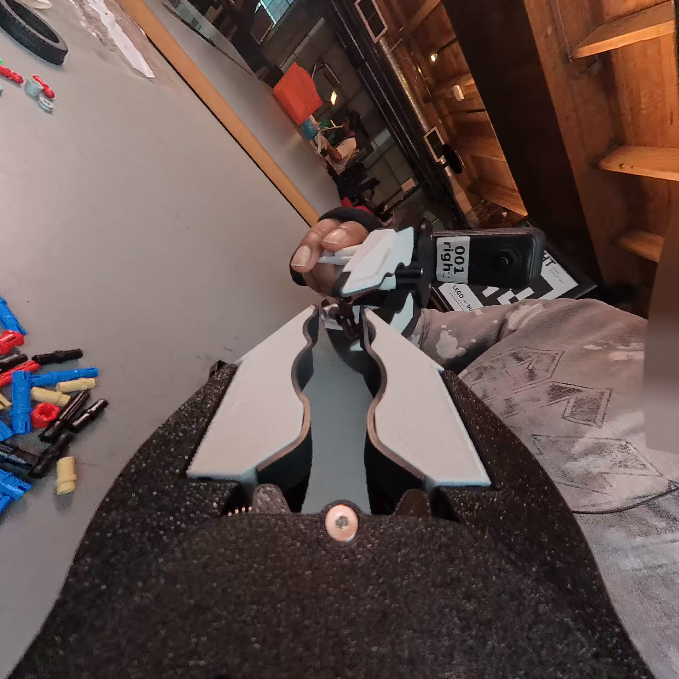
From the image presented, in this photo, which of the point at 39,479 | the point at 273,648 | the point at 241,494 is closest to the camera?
the point at 273,648

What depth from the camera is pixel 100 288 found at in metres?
0.163

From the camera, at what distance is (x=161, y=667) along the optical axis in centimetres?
3.7

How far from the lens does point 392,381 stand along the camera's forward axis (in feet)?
0.294

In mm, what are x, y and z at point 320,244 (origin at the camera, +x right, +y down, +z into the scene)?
(-12, -63, 188)

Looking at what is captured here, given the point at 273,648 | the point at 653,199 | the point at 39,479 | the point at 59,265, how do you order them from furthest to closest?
the point at 653,199, the point at 59,265, the point at 39,479, the point at 273,648

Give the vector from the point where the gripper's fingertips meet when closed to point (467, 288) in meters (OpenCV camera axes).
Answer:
(0.364, -0.132, 0.656)

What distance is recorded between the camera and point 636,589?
0.167 m

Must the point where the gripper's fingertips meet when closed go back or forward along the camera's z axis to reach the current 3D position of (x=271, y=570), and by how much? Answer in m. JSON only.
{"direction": "back", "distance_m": 0.107}

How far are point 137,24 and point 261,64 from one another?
2.858m

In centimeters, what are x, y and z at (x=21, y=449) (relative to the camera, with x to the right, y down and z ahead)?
(-11.3, 3.9, 10.1)

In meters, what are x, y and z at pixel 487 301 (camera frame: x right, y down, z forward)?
(0.406, -0.104, 0.783)

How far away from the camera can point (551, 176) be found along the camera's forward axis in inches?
139.22

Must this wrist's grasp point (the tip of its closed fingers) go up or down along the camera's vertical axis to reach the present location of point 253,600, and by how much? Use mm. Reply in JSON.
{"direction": "down", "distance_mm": 53}

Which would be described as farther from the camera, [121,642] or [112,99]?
[112,99]

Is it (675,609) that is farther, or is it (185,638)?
(675,609)

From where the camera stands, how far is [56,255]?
0.154 m

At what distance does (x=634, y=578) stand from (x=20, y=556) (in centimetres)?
29.7

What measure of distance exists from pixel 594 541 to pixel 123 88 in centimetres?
58.7

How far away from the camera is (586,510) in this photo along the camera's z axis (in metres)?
0.197

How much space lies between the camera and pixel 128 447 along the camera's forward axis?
13.1 centimetres

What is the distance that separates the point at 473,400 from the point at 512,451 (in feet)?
0.056

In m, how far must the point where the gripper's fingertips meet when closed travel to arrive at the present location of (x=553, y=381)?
0.252

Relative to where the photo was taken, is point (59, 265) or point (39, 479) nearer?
point (39, 479)

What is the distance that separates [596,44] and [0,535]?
4.407m

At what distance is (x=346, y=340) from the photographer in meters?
0.381

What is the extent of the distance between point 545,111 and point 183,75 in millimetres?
4226
